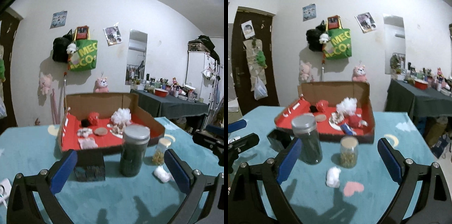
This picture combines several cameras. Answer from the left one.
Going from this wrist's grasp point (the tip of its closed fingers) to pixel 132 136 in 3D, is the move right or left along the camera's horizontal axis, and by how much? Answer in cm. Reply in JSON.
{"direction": "right", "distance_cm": 2.9}

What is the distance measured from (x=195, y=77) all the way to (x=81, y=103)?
6.660 feet

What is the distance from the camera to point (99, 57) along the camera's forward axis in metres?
1.241

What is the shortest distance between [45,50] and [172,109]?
1693mm

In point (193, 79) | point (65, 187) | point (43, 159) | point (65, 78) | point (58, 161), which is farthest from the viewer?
point (193, 79)

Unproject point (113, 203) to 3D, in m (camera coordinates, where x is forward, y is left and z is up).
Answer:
(0.160, 0.001, -0.190)

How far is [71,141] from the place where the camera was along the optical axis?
0.329 meters

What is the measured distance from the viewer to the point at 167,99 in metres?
1.054

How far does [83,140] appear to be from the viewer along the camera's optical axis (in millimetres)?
351

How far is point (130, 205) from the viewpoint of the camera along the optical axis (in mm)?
152

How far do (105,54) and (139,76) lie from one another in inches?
23.41

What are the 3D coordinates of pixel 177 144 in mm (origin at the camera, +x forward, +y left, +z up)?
(357, -269, -131)

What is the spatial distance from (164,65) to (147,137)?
5.734 ft

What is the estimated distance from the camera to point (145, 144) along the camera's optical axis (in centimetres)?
19.8

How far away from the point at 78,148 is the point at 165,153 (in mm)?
289

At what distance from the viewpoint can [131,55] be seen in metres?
1.328

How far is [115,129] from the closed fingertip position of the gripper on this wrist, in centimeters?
29.3

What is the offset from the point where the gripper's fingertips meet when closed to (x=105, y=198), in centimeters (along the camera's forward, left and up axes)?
(4.5, 2.8, -14.0)

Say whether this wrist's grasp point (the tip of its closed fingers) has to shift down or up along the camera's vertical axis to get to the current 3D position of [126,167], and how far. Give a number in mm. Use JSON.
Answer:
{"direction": "down", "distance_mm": 87}

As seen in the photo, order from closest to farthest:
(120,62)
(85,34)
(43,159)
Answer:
(43,159), (85,34), (120,62)

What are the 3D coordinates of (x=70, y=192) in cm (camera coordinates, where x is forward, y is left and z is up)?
(17.5, 10.1, -17.8)

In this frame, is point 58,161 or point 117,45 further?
point 117,45

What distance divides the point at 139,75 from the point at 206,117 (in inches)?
53.22

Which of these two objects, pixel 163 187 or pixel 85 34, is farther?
pixel 85 34

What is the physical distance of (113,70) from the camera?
135.3cm

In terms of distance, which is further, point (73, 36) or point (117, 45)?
point (117, 45)

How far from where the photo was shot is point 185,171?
0.057 metres
